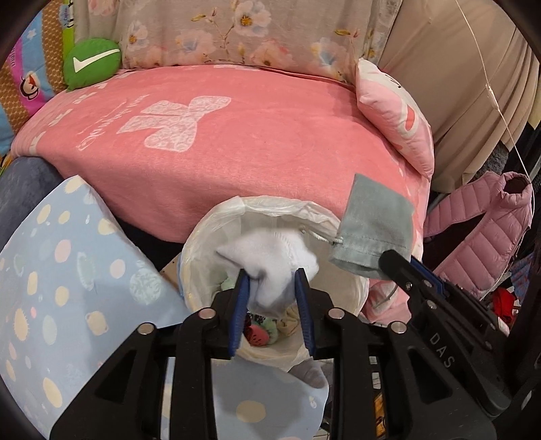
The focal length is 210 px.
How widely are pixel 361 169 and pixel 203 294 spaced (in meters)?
0.376

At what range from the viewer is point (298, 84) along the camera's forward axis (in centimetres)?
64.8

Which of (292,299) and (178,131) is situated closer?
(292,299)

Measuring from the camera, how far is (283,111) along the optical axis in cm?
48.8

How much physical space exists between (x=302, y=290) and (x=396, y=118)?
1.925 ft

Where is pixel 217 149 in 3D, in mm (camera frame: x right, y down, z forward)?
(-100, -130, 361)

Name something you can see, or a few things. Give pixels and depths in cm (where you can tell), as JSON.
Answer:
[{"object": "blanket-covered bed", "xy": [236, 142], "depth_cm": 38.1}, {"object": "dotted sheet", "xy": [68, 288]}, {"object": "sock", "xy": [270, 260], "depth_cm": 12.4}, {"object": "lined bin", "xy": [270, 210], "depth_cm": 32.1}, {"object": "pouch", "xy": [375, 230], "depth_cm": 16.1}, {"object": "pillow", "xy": [395, 114], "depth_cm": 45.1}]

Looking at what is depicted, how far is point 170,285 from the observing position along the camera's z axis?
252mm

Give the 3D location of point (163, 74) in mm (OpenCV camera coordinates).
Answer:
(-440, -593, 614)

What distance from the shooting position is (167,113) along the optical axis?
1.372 feet

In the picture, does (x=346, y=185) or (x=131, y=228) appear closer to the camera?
(x=346, y=185)

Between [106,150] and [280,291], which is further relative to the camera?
[106,150]

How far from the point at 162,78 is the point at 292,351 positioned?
916 mm

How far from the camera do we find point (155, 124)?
38.0cm

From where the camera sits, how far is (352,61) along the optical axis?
59.8cm

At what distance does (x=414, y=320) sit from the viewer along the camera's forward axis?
79 mm

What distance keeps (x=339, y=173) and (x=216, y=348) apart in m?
0.371

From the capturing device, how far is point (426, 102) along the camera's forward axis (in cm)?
62.4
